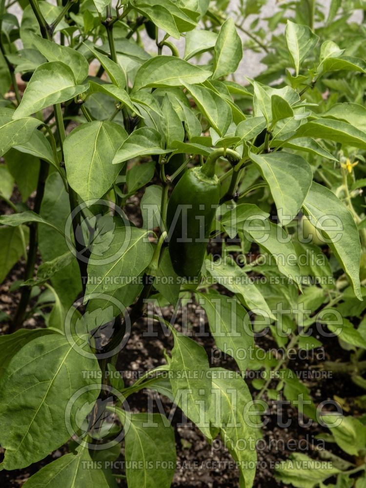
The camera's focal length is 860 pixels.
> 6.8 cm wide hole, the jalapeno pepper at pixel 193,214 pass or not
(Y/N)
Y
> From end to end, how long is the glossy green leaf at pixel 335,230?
7.3 cm
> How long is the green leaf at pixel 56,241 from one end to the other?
11.1 cm
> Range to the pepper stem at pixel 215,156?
50.0 cm
